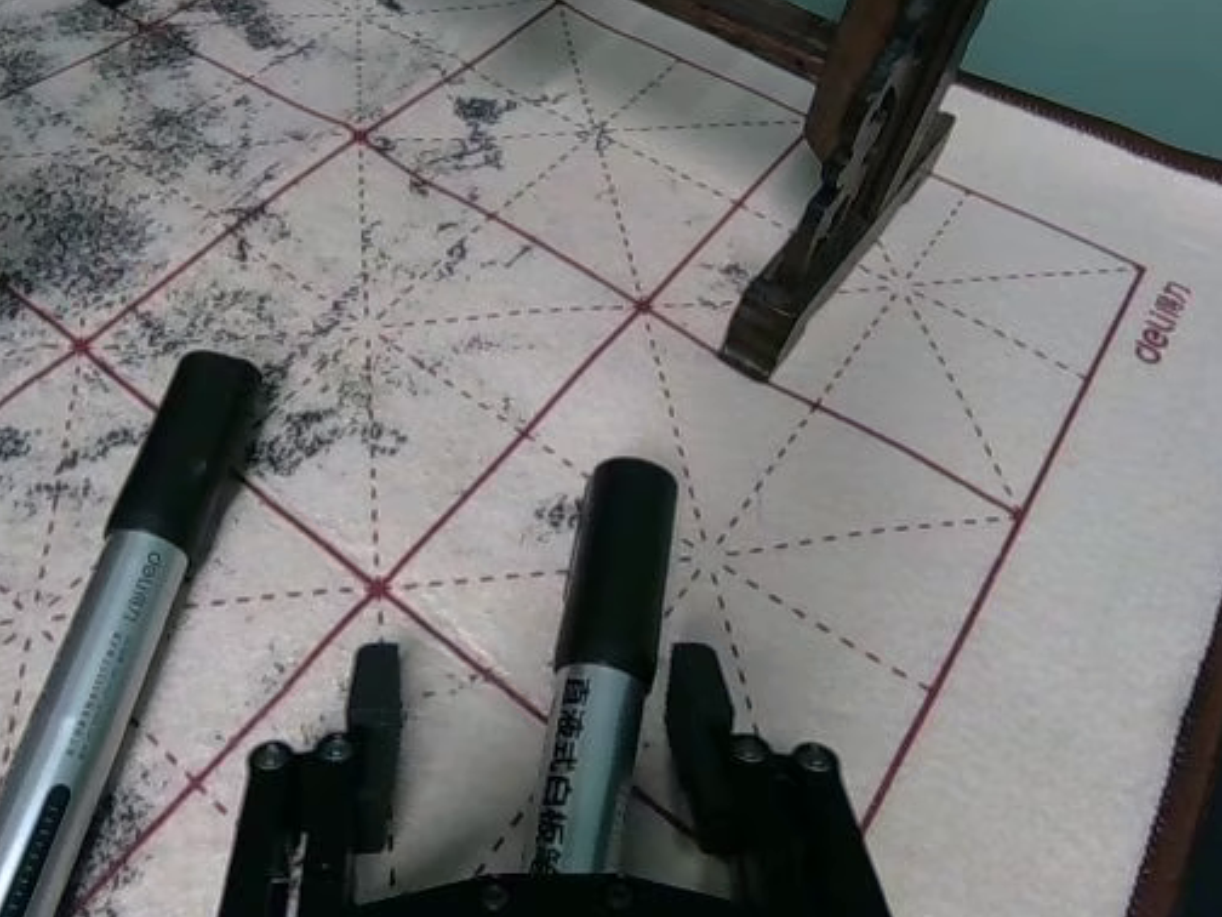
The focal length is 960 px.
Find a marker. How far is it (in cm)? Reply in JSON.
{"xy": [183, 481], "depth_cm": 19.6}
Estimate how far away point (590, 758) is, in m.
0.165
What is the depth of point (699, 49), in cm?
31.9
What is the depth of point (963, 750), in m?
0.180
